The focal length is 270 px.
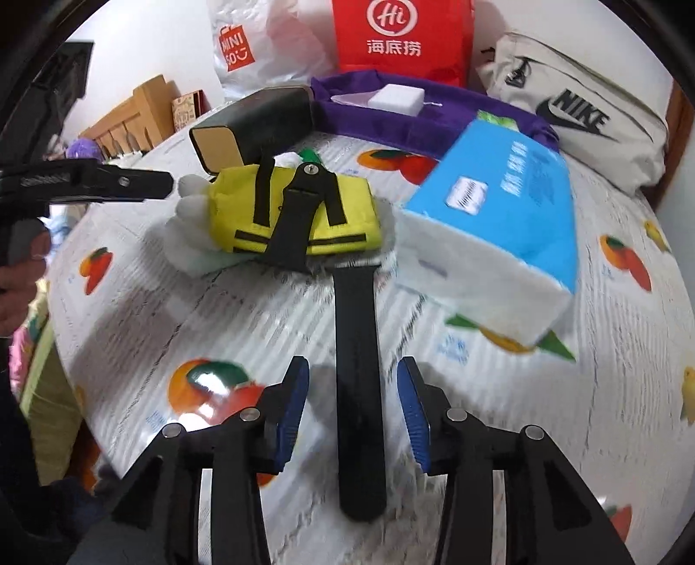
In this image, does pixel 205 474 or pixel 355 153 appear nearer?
pixel 205 474

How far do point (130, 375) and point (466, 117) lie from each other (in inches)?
18.33

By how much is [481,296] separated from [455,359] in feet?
0.112

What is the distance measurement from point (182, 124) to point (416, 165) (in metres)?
0.923

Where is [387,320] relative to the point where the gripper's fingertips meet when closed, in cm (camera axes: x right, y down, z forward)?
(1.7, -2.4, 1.1)

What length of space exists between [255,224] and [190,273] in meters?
0.059

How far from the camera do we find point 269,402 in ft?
0.271

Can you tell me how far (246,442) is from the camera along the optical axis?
0.064 m

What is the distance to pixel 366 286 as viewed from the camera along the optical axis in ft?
0.498

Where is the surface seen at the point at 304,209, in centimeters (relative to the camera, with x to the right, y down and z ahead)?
(-3.0, -5.3, 15.7)

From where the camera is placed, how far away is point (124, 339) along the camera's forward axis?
0.141m

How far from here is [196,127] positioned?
193 mm

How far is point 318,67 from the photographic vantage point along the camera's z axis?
36.5 centimetres

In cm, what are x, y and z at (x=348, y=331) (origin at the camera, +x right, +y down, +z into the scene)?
(-0.2, 1.8, 13.7)

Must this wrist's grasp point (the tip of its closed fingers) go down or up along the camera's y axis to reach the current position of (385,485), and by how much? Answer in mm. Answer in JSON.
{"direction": "down", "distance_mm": 47}

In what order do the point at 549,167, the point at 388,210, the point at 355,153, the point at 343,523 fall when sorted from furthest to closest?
the point at 355,153 → the point at 388,210 → the point at 549,167 → the point at 343,523

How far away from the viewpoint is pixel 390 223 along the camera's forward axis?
0.598 feet

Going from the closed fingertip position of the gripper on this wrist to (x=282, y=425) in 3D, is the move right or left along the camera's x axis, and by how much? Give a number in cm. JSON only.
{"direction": "left", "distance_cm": 2.3}

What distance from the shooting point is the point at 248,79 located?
14.21 inches

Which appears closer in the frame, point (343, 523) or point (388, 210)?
point (343, 523)

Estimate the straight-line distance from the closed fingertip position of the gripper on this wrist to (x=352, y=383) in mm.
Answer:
8

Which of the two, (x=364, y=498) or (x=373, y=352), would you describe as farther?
(x=373, y=352)

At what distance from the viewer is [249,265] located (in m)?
0.166

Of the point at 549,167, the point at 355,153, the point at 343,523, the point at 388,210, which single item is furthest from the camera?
the point at 355,153

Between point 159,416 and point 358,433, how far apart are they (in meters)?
0.115

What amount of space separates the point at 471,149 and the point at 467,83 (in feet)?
1.196

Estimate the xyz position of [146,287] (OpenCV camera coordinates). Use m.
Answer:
(-0.162, -0.007, 0.164)
